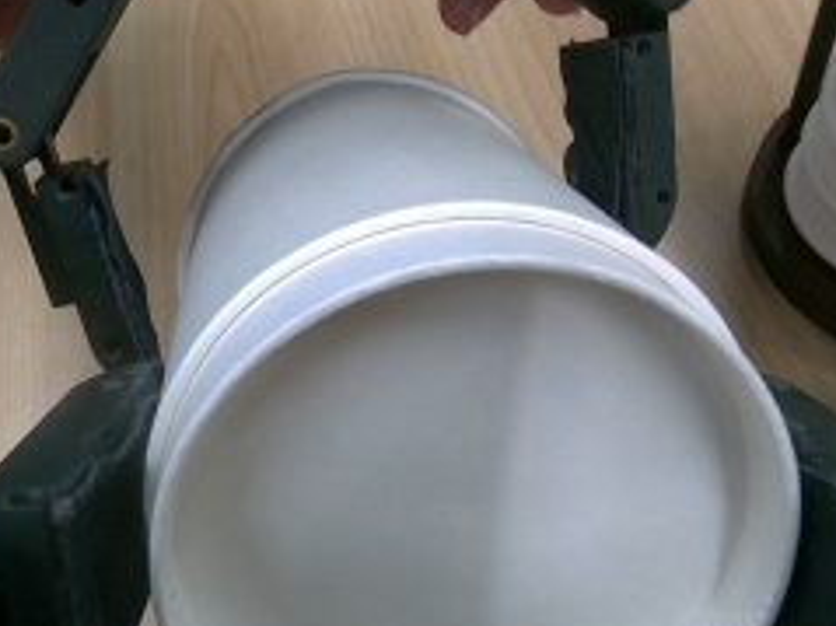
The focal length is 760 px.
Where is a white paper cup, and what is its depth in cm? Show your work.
Position in the image: (473, 473)
Edge pixels: (155, 430), (781, 430)
Apparent size = 781 - 155 = 626 px
True size ≈ 5.7 cm
Depth = focal length × true size / apparent size = 760 × 5.7 / 626 = 6.9 cm
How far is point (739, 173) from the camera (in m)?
0.242
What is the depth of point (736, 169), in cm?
24.3
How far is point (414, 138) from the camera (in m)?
0.088
